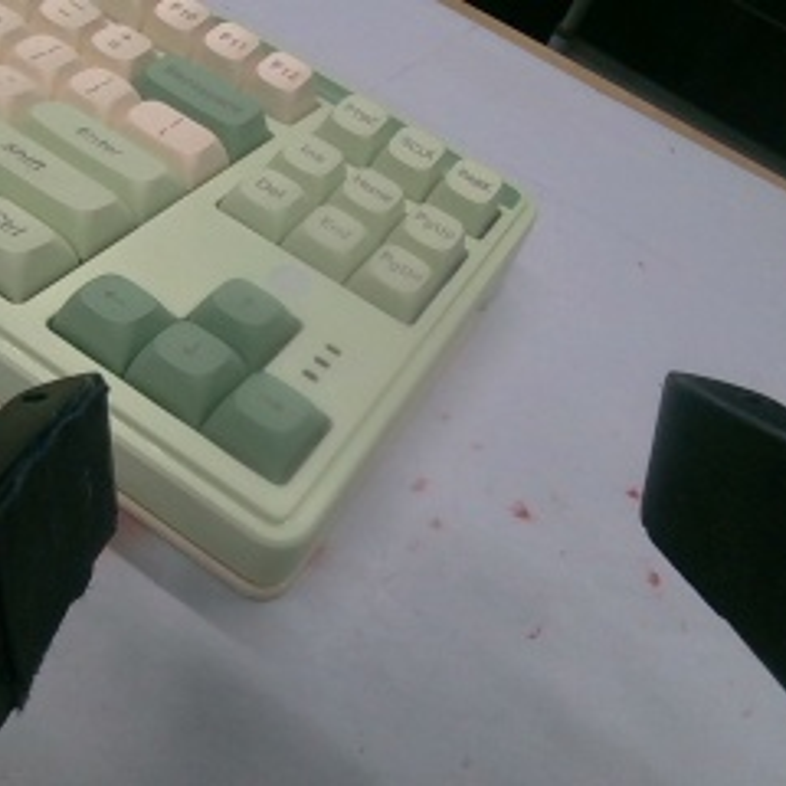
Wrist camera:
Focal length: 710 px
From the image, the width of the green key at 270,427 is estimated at 1.8 centimeters.
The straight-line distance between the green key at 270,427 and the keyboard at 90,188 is 7.3 centimeters.
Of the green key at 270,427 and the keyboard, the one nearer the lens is the green key.
